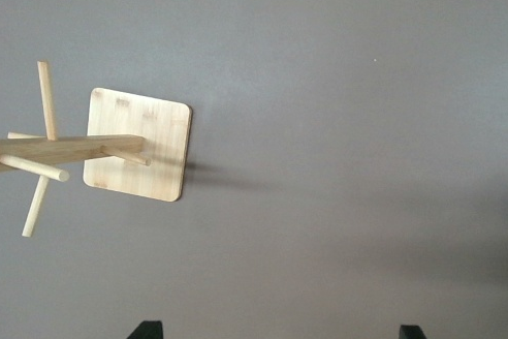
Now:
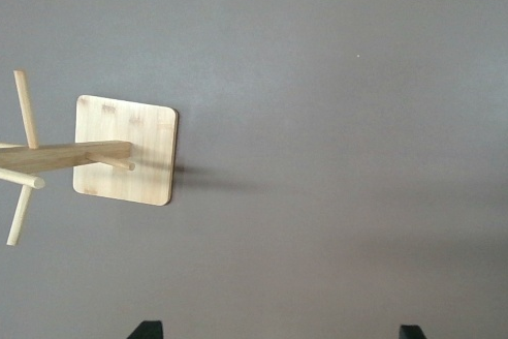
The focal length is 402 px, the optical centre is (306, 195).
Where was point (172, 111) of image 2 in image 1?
[187, 107]
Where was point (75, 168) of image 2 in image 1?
[86, 162]
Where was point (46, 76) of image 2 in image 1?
[61, 68]
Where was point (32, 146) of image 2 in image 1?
[51, 137]
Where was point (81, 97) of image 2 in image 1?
[95, 90]
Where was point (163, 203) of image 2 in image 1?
[173, 199]
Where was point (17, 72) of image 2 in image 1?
[40, 63]
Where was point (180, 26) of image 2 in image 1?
[197, 23]
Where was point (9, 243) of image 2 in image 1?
[24, 234]
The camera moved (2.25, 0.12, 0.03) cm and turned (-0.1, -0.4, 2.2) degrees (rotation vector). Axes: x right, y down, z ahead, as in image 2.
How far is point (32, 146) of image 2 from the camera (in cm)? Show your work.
Same point in image 1: (51, 137)
Lens distortion: small
Without the rotation = (51, 137) rotated by (0.1, 0.4, -2.2) degrees = (53, 146)
Parallax in x = 53 - 32 = 21 px
Pixels from centre = 53 - 306 = -253 px
Depth = (focal length × move right - pixels from centre × move ahead) / parallax = (402 × 2.25 - (-253) × 0.03) / 21 = (904.5 - (-7.59)) / 21 = 912.09 / 21 = 43.4 cm
